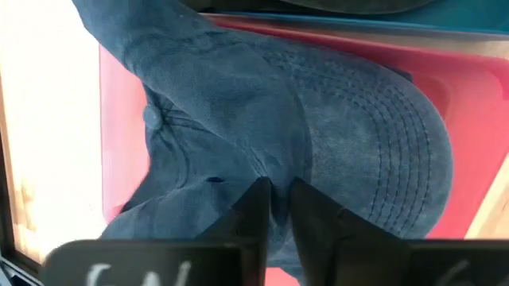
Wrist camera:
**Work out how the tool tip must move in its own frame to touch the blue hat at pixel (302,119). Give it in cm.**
Right: 1 cm / up: 3 cm / forward: 2 cm

